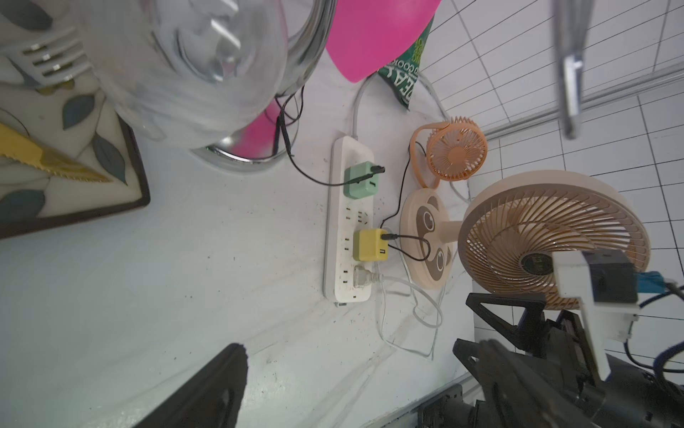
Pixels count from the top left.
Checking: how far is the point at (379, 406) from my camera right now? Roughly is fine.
about 41 centimetres
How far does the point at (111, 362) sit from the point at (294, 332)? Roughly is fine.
about 17 centimetres
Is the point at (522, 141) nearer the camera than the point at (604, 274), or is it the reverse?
the point at (604, 274)
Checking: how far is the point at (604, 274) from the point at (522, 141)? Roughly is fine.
about 71 centimetres
